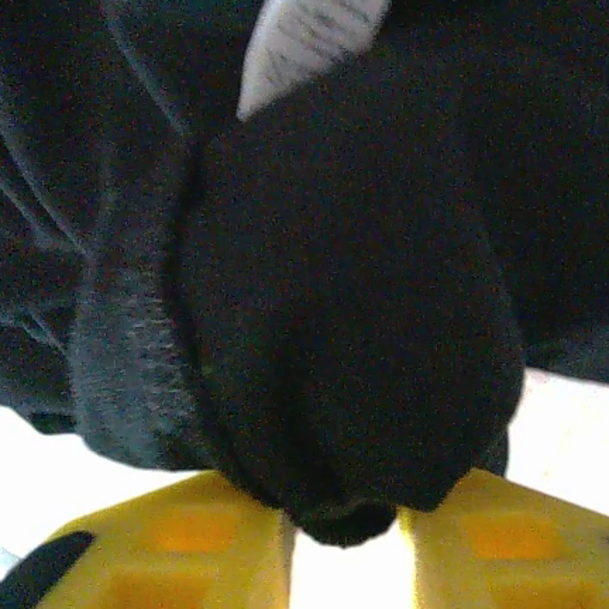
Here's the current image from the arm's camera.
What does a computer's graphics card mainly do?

Renders images for the display.

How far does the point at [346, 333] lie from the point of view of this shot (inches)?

2.7 in

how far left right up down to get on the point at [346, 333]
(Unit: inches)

0.0 in left / 1.4 in up

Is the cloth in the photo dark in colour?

Yes, the cloth is very dark.

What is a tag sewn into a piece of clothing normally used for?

Showing brand, size or care details.

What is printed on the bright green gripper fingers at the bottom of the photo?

The gripper fingers are yellow, not green.

